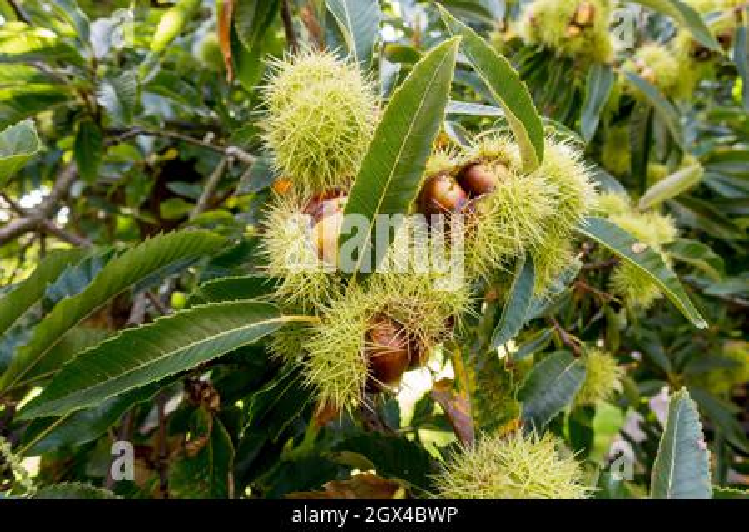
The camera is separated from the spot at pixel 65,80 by 81.1 centimeters.
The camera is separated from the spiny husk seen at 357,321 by 49.1 centimeters.
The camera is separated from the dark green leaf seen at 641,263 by 54.6 centimeters.
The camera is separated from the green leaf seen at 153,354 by 48.8 centimeters.
